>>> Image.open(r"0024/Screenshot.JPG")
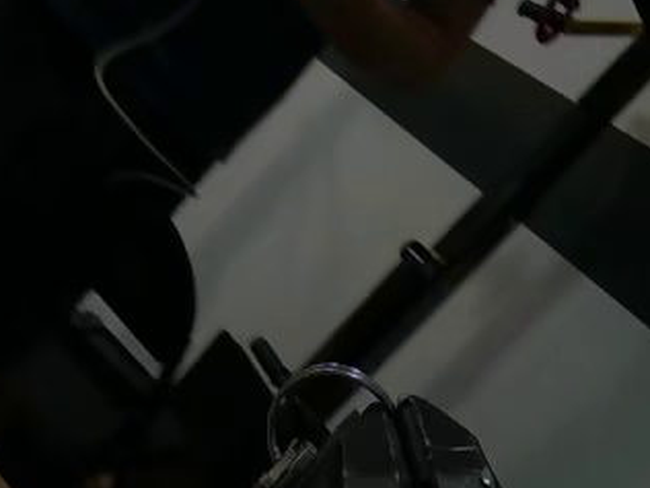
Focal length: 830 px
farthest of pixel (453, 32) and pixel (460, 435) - pixel (453, 32)
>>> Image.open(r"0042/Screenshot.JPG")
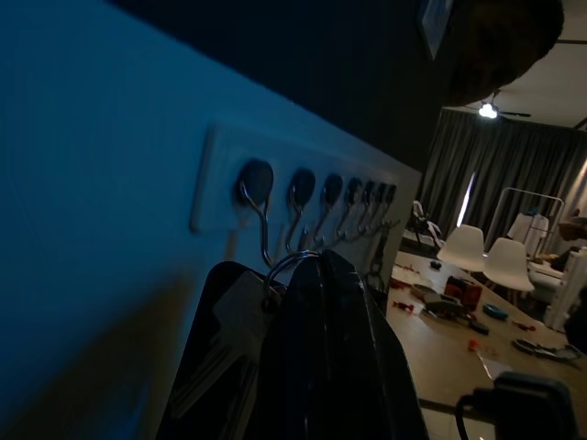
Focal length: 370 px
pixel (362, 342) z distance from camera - 6.8 cm
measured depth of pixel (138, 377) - 11.1 cm
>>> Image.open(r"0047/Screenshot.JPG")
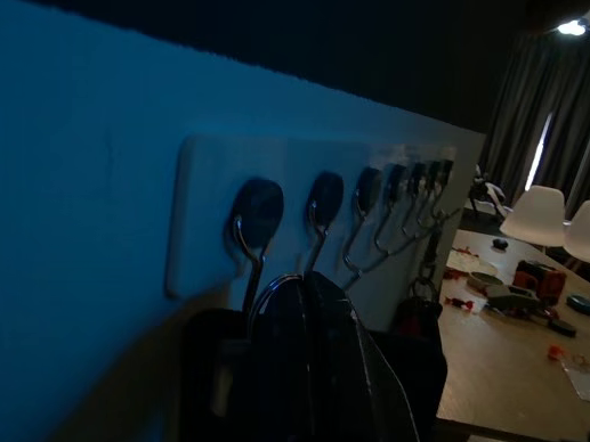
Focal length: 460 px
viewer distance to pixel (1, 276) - 6.6 cm
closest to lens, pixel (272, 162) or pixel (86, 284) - pixel (86, 284)
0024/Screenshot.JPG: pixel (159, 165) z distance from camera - 88.6 cm
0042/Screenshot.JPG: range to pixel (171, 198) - 10.2 cm
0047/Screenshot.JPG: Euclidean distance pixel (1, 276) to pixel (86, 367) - 2.4 cm
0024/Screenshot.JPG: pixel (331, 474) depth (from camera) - 8.5 cm
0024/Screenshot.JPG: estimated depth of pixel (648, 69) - 128.6 cm
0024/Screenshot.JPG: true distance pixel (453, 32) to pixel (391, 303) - 55.9 cm
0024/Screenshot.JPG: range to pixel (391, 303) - 138.7 cm
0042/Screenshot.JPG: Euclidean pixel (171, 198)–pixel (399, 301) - 88.9 cm
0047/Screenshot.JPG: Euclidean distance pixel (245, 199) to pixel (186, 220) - 1.7 cm
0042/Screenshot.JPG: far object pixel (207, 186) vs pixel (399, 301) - pixel (399, 301)
